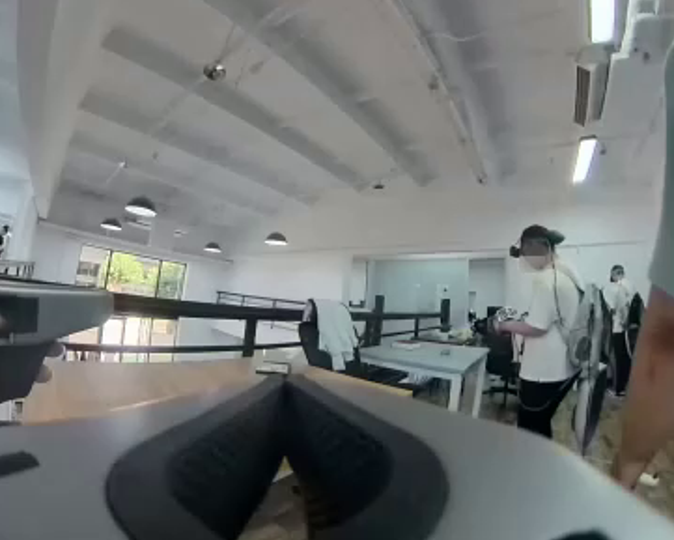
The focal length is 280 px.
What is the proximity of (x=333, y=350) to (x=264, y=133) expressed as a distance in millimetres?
3177

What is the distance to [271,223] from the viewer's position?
6116 mm

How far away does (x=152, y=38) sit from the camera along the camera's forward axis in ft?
6.266

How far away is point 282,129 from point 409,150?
75.99 inches

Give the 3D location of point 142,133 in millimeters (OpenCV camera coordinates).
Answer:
(-2820, -1998, 3212)

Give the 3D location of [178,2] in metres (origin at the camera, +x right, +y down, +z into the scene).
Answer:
(-1.300, -2.354, 1.564)

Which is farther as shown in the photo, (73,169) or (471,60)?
(73,169)

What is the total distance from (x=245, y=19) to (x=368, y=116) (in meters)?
1.915

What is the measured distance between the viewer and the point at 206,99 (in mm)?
2804

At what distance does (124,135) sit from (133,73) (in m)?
1.404

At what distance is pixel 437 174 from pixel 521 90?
234.5 centimetres

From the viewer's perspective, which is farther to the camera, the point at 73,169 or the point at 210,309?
the point at 73,169

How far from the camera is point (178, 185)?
4647 millimetres

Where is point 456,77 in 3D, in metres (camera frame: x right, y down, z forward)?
(1.202, -1.758, 2.273)

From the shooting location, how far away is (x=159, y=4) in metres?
1.538

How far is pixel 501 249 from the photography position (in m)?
4.250

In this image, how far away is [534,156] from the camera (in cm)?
350.7

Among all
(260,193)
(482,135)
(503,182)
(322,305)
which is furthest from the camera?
(260,193)

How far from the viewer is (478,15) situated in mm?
1652

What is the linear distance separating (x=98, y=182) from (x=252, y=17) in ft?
15.771

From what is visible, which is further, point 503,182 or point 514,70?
point 503,182

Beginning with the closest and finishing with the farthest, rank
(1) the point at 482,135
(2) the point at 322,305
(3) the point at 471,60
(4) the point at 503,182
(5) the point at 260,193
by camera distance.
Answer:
(2) the point at 322,305 → (3) the point at 471,60 → (1) the point at 482,135 → (4) the point at 503,182 → (5) the point at 260,193

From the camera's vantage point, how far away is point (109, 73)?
86.74 inches
